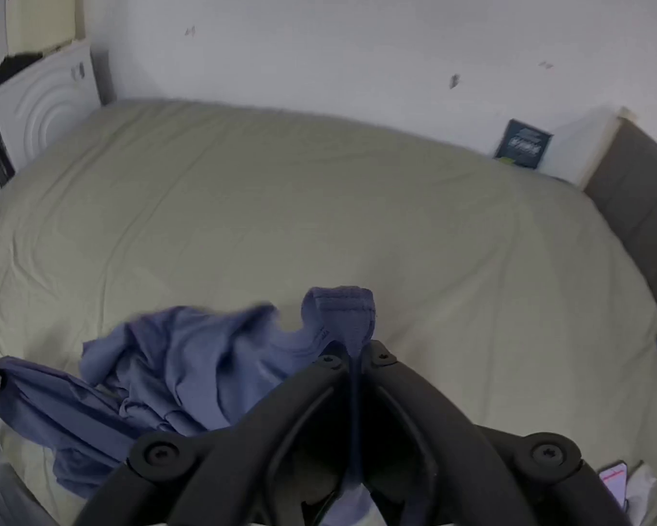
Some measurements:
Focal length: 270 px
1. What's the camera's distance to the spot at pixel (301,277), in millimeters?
399 millimeters
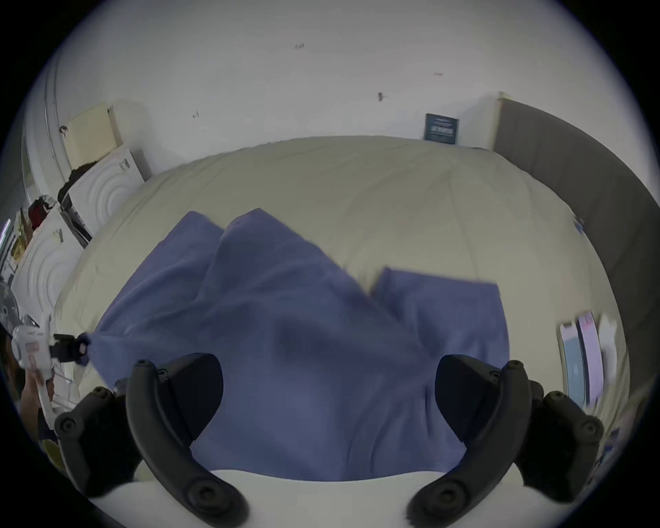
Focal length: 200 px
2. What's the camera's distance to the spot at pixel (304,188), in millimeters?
390 millimeters
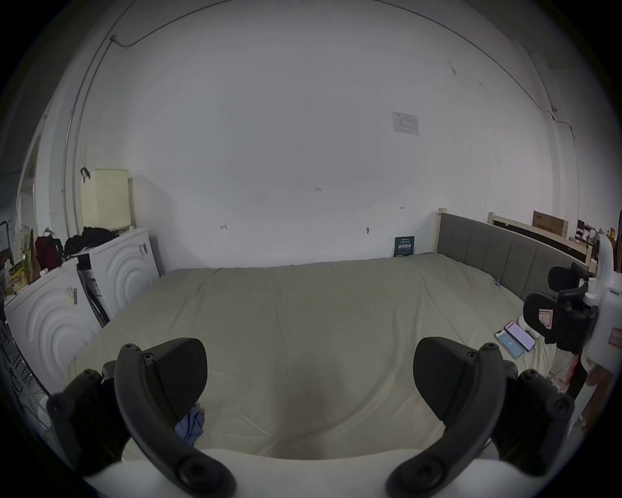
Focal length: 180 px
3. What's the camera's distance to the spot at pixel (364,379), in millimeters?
388 millimeters
